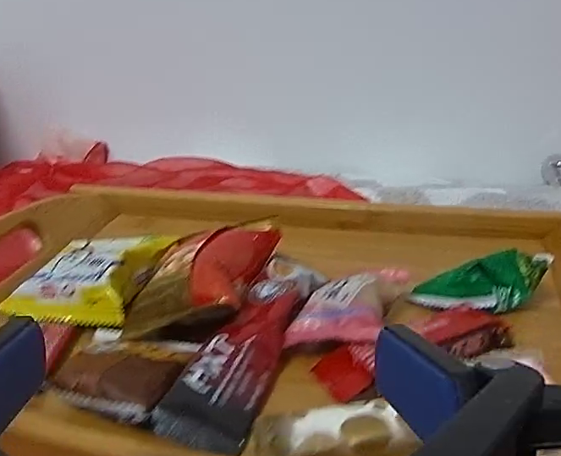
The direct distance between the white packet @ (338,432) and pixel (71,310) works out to 15.0 centimetres.
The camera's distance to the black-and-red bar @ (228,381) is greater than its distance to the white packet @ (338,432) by 3.3 centimetres.
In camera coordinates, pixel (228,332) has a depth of 26.8 centimetres.
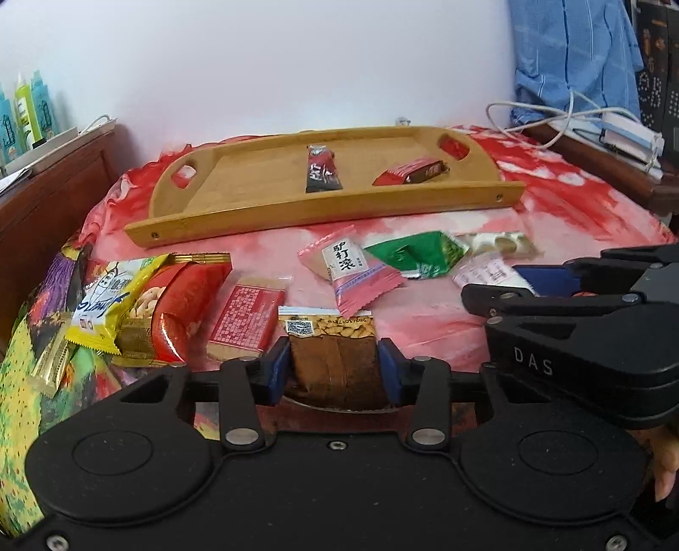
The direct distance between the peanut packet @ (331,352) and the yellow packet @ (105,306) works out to 15.1 centimetres.
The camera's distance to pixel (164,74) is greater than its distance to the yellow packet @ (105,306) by 32.4 centimetres.
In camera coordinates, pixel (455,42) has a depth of 53.6 centimetres.
